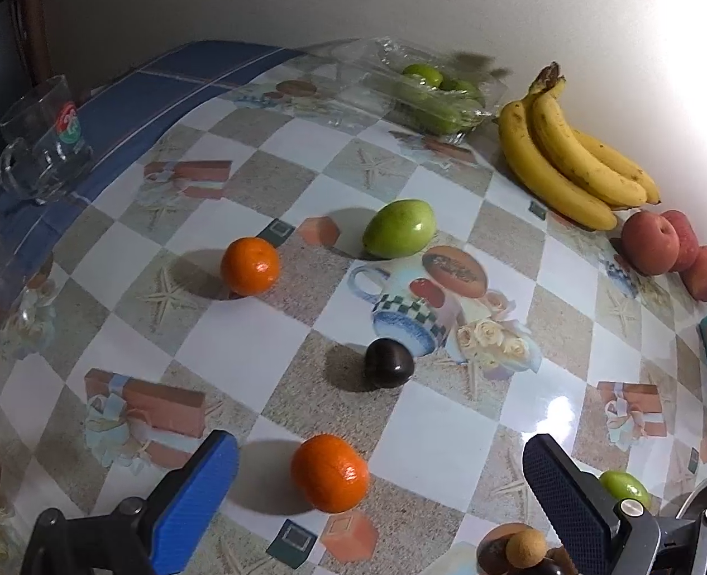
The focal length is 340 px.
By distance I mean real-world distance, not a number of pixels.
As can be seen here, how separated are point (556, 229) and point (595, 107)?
0.691 ft

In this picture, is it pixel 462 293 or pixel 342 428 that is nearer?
pixel 342 428

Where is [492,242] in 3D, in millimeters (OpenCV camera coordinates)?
(115, -40, 269)

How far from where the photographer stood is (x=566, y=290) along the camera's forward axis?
0.841ft

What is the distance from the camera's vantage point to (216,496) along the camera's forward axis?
0.09 m

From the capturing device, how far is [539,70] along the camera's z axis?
0.33m

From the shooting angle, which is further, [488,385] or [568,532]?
[488,385]

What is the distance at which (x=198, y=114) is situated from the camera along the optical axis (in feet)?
1.03

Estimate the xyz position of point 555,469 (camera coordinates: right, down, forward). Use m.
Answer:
(0.059, 0.051, 0.077)

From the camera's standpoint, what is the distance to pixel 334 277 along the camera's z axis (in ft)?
0.77

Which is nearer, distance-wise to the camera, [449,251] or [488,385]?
[488,385]

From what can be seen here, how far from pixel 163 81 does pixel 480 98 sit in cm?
43.0

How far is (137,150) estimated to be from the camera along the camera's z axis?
11.46 inches

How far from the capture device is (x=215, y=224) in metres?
0.25

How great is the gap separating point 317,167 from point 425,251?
12.0cm

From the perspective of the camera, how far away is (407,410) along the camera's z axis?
193mm

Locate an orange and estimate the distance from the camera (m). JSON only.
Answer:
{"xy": [329, 473], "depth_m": 0.137}

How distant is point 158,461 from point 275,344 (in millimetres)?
104

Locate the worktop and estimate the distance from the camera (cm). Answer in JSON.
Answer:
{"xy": [428, 431], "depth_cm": 18.7}
